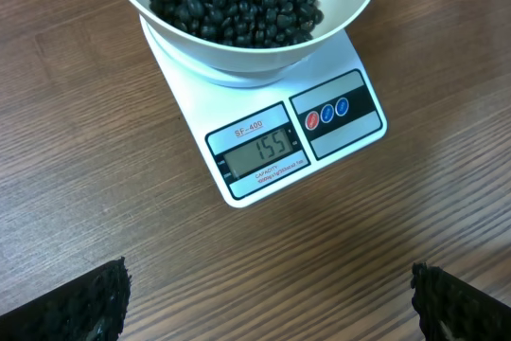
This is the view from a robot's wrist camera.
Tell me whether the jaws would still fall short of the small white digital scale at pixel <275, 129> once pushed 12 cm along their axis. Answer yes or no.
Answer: yes
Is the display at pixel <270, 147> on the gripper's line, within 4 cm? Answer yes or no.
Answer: yes
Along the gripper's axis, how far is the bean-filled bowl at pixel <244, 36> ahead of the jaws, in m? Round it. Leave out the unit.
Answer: 0.15
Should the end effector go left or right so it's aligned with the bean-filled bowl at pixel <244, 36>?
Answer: left
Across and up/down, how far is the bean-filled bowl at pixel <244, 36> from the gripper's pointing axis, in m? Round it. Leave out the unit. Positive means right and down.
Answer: -0.02, -0.06
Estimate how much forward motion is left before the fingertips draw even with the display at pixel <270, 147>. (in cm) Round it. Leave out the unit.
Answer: 15
